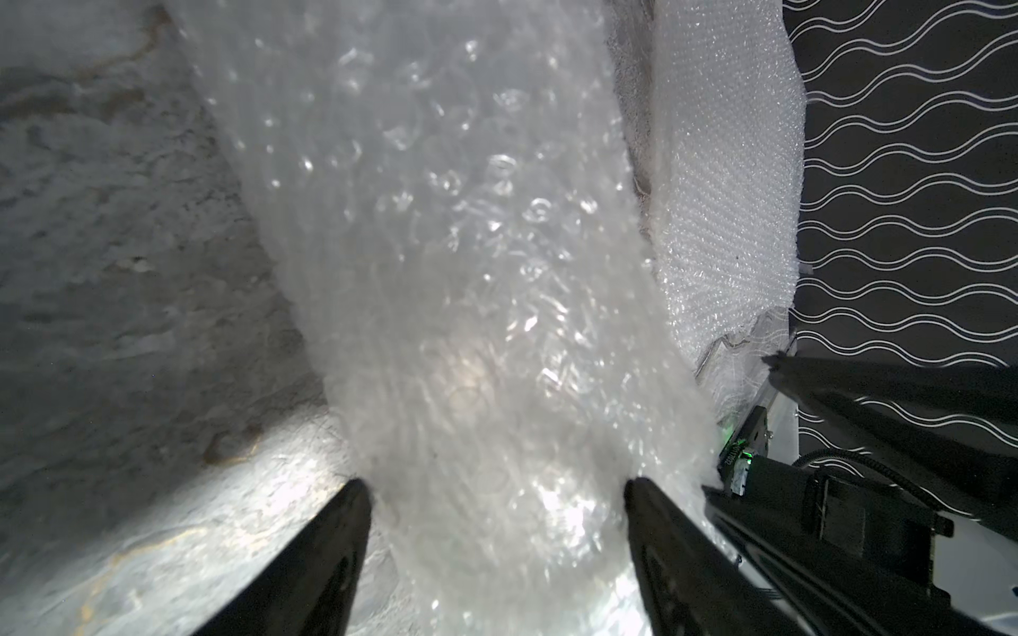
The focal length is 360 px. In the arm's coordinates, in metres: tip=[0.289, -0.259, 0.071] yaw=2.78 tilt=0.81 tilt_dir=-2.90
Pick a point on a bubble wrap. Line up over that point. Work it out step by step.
Bubble wrap: at (729, 98)
Spot straight below the gripper: (403, 434)
Gap right in the picture ≈ 0.290 m
Gap up in the picture ≈ 0.203 m
Picture right, in the arm's axes = (cos(yaw), sin(yaw)) = (cos(2.78), sin(2.78)) = (-0.935, 0.354)
Picture up, in the arm's axes = (-sin(yaw), cos(yaw)) = (-0.354, -0.935)
Move = gap right × picture right + gap up × picture up = 0.290 × (-0.935, 0.354) + 0.203 × (-0.354, -0.935) = (-0.343, -0.087) m
New position = tip + move = (0.289, -0.259) + (-0.343, -0.087) = (-0.054, -0.346) m
Length of the move = √((-0.343)² + (-0.087)²) = 0.354 m
Lined up to begin with (within 0.02 m)? 0.354 ≥ 0.02, so no
